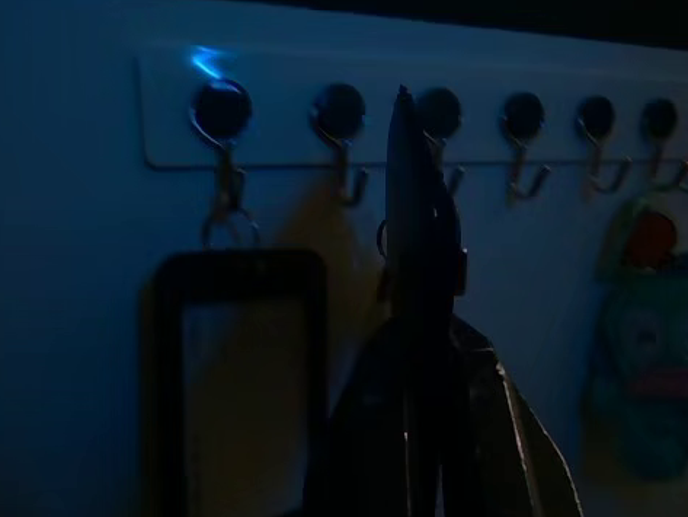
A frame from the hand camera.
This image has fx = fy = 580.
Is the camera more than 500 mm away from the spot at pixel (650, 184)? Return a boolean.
false
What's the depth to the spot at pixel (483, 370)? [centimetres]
8.3 cm
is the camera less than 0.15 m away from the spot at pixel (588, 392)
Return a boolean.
false
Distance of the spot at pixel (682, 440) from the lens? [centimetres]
26.1 cm
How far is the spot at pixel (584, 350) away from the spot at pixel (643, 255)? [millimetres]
58 mm
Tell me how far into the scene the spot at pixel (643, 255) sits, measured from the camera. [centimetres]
26.9 cm
